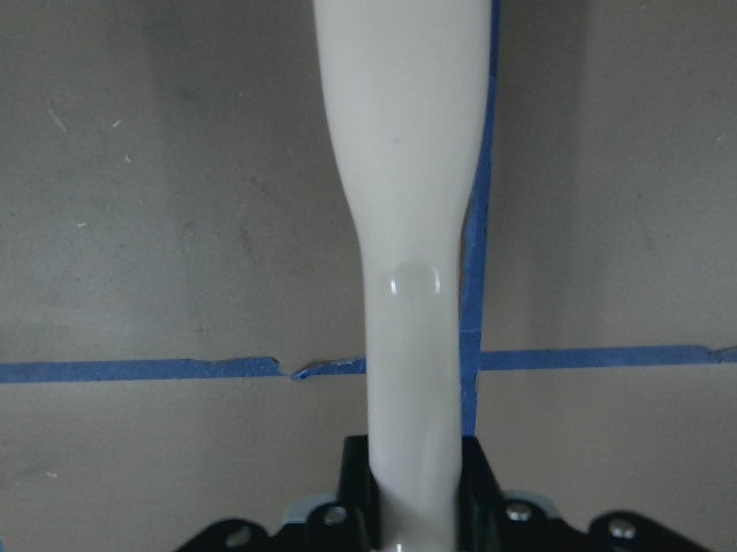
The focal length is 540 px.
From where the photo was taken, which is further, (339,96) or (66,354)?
(66,354)

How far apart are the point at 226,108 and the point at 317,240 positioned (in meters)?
0.060

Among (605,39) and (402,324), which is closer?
(402,324)

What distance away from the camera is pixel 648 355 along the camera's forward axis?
237 mm

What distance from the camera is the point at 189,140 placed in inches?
7.86

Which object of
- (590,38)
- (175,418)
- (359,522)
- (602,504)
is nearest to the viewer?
(359,522)

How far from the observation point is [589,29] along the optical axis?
0.188 metres

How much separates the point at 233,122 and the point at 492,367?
0.149 m

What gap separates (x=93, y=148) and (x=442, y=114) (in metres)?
0.146

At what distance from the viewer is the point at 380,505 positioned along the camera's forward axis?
0.417ft

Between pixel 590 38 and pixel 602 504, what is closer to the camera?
pixel 590 38

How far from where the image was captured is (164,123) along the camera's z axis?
0.647 ft

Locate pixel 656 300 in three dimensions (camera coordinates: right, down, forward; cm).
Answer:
(12.2, 1.0, 22.7)

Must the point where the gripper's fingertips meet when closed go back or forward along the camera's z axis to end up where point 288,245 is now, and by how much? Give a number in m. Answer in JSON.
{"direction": "forward", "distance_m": 0.055}

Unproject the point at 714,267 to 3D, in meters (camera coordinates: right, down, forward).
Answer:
(0.144, -0.004, 0.222)

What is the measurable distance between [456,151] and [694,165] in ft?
0.450

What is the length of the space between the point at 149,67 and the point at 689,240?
219 mm

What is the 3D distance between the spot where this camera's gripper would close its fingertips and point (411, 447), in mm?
40

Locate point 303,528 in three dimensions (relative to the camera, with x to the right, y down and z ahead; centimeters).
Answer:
(-1.4, 5.2, 11.0)

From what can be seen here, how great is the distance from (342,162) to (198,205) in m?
0.102

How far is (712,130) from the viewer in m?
0.201

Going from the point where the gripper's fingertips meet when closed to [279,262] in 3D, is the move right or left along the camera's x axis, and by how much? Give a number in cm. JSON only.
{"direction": "left", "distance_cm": 4.9}

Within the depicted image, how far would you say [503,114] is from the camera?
0.650ft

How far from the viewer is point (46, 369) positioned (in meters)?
0.234

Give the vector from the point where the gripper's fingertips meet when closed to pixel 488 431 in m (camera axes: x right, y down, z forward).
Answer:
(0.043, 0.015, 0.090)

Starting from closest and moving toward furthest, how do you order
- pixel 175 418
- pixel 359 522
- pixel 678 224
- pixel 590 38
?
pixel 359 522 < pixel 590 38 < pixel 678 224 < pixel 175 418

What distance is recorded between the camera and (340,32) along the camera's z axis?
0.380 ft
